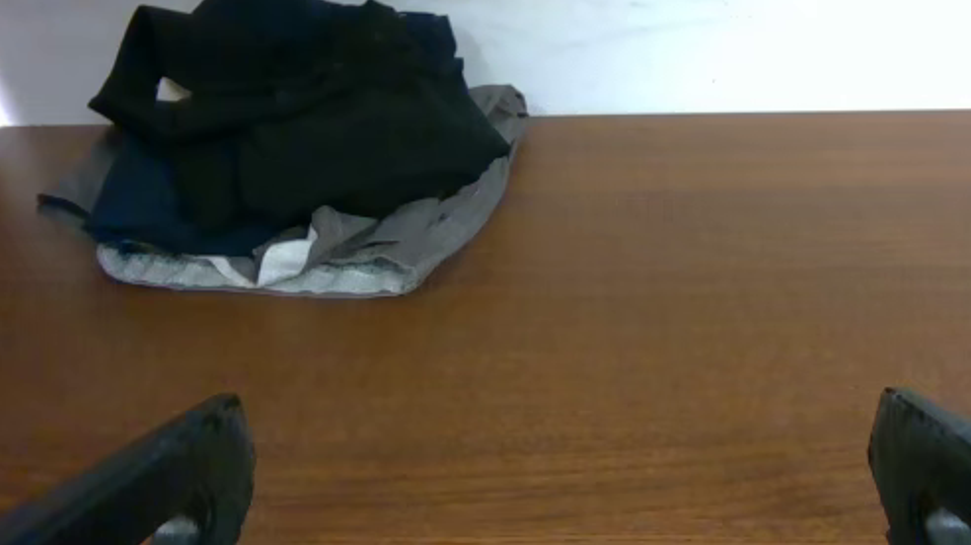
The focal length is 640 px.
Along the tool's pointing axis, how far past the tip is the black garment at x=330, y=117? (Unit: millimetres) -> ~339 millimetres.
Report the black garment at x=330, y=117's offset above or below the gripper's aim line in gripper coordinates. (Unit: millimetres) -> 68 millimetres down.
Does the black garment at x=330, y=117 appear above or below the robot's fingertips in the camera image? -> Above.
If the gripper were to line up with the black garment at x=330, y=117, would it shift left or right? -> Left.
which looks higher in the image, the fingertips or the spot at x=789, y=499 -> The fingertips.
